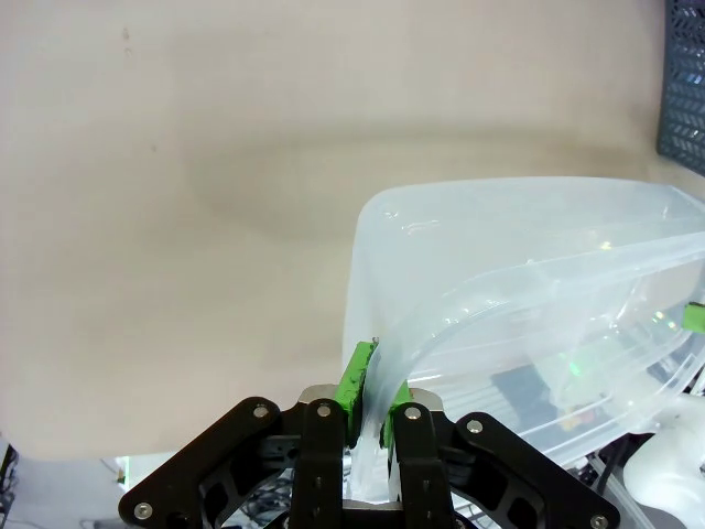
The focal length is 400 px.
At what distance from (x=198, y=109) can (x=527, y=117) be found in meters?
0.288

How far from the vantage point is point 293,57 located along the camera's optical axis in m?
0.263

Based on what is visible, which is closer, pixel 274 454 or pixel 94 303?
pixel 274 454

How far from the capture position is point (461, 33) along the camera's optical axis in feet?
0.928

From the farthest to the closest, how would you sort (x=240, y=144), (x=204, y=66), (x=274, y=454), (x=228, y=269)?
(x=228, y=269) > (x=240, y=144) > (x=204, y=66) > (x=274, y=454)

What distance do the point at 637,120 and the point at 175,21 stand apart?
0.491 metres

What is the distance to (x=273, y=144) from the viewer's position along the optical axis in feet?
0.952

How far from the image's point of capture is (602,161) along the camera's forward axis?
0.383m

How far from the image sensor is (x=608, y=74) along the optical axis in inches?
13.12

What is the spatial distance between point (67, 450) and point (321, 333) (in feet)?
1.194

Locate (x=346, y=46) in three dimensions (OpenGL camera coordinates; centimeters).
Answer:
(-0.4, 16.8, -26.9)

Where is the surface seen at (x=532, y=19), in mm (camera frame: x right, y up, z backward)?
(164, 229, -288)

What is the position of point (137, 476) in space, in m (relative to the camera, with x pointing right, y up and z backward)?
(-0.323, -0.310, -0.483)

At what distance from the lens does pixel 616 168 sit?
39.4cm

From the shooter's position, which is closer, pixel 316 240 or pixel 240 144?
pixel 240 144

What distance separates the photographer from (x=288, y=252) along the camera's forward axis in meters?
0.336

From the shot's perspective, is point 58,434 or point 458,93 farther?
point 58,434

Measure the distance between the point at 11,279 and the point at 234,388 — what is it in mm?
251

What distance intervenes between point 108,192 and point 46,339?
172mm

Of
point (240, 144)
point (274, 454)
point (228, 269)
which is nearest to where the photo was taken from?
point (274, 454)

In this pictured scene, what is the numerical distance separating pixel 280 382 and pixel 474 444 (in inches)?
12.97

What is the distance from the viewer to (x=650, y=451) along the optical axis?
47.8 centimetres

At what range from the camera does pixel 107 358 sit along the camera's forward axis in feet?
1.093
